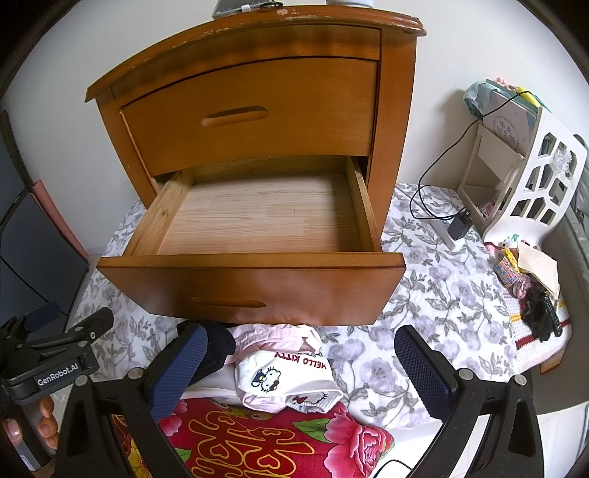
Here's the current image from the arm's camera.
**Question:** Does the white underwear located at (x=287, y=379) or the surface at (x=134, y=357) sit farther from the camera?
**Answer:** the surface at (x=134, y=357)

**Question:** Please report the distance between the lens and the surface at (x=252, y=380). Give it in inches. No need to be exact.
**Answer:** 10 inches

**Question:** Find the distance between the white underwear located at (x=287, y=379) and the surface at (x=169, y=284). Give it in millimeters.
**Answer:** 189 millimeters

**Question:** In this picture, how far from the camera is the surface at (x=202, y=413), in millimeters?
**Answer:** 206 millimeters

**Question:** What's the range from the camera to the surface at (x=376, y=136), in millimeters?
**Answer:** 265 millimeters

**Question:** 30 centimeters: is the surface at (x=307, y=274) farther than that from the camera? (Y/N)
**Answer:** N

